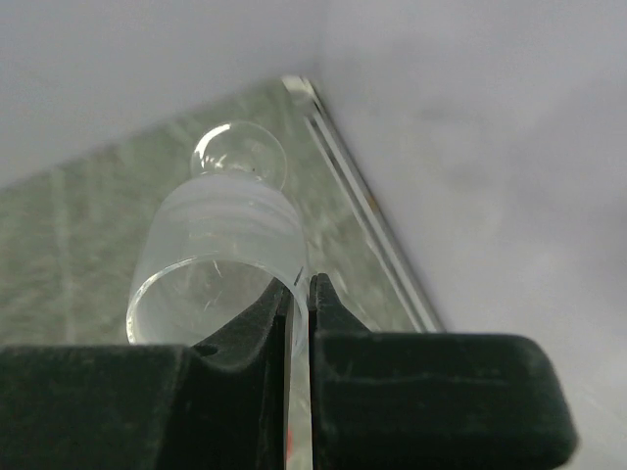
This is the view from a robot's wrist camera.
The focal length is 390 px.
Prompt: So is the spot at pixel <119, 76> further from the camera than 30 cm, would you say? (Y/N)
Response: Y

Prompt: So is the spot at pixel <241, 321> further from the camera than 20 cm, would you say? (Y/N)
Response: N

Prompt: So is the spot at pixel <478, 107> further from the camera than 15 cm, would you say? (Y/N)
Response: Y

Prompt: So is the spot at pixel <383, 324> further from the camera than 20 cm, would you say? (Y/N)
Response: Y

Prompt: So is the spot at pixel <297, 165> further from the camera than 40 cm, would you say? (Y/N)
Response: Y

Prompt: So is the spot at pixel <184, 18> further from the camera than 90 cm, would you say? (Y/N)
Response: N

